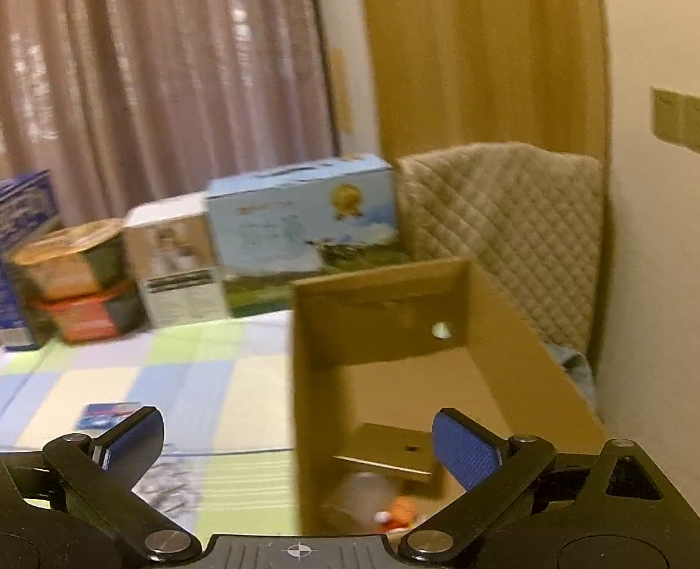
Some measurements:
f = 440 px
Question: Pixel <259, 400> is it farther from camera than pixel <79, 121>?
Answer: no

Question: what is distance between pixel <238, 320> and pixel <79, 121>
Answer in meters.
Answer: 1.23 m

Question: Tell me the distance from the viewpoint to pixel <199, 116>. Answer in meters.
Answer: 1.42 m

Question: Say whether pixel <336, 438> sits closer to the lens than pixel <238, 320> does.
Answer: yes

